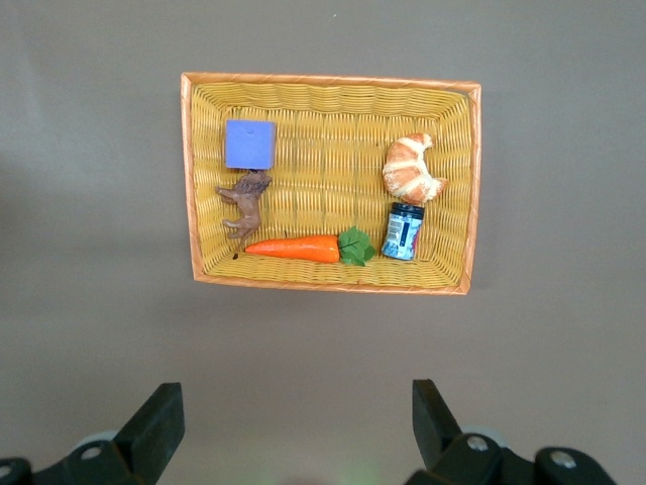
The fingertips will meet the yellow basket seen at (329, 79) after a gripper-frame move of 1 in right, 9 in up and 14 in forward.
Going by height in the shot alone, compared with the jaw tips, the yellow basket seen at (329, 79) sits higher.
